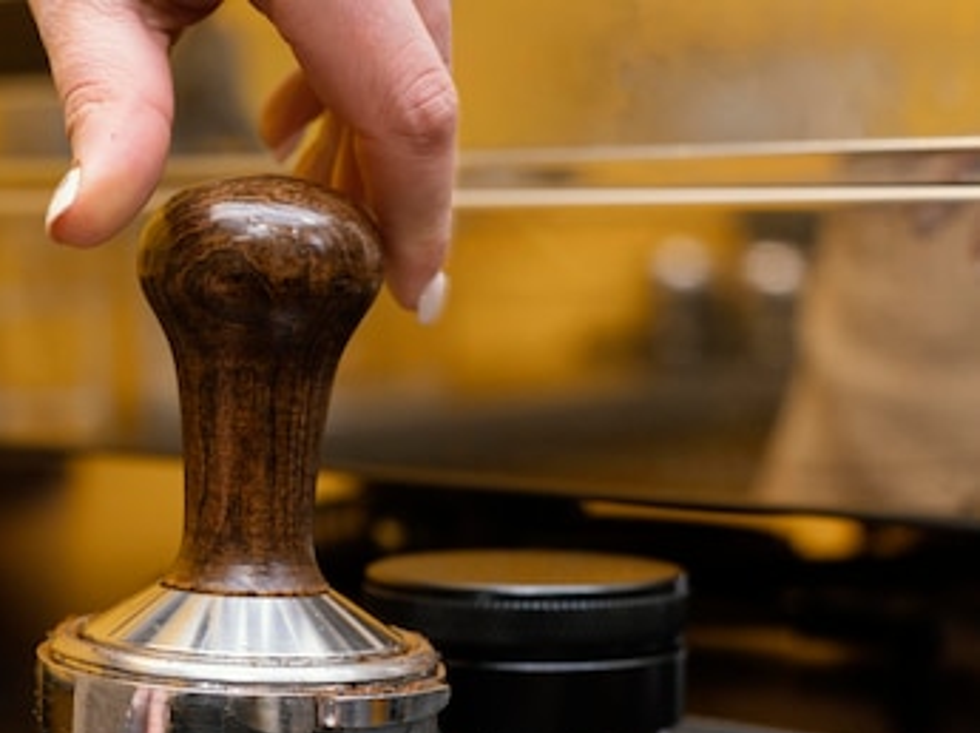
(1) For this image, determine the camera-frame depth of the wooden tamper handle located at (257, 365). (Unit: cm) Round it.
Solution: 62 cm
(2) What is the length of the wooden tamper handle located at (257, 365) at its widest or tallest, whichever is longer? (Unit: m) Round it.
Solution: 0.07 m
